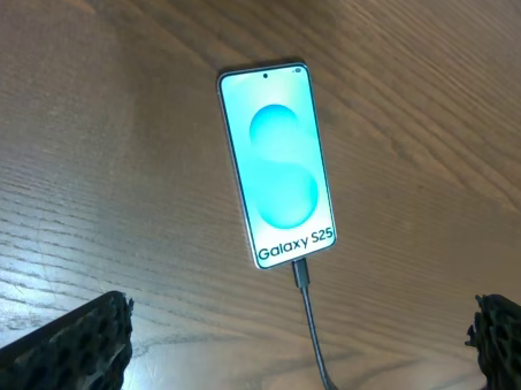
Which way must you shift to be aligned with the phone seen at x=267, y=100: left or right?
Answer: left
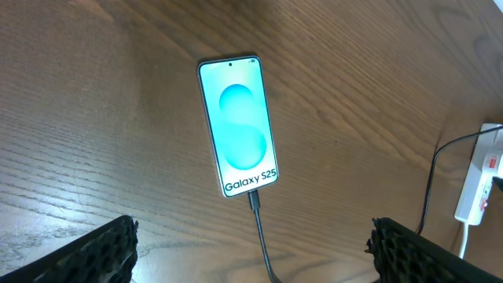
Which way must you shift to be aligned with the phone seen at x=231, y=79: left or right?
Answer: left
